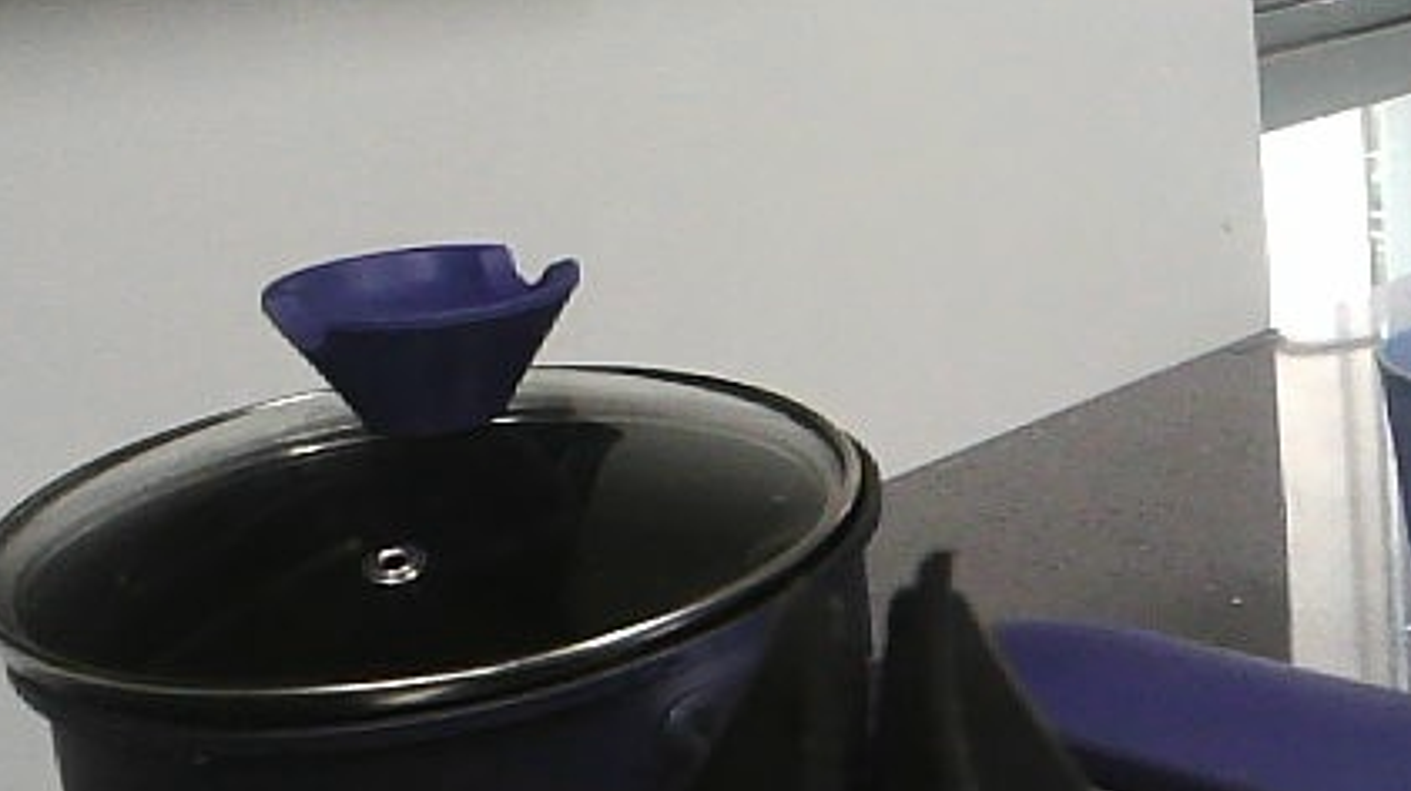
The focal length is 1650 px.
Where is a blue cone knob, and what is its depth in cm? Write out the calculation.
Position in the image: (427, 333)
Edges: (289, 340), (541, 340)
Span in the image = 541 - 289 = 252 px
True span ≈ 4.6 cm
Depth = focal length × true span / span in the image = 1650 × 4.6 / 252 = 30.1 cm
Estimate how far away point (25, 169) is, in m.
0.497
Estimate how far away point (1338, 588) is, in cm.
61.3
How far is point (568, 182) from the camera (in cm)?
62.2
